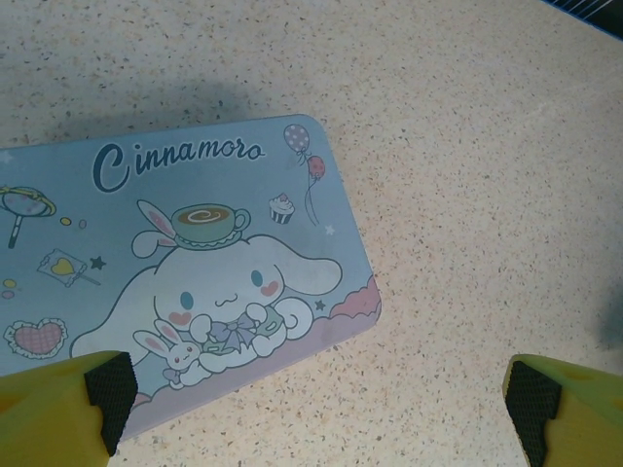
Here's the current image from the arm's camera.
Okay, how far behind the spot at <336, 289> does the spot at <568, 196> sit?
about 24.0 cm
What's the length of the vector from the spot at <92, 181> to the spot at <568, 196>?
about 49.0 cm
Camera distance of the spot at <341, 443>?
about 26.5 cm
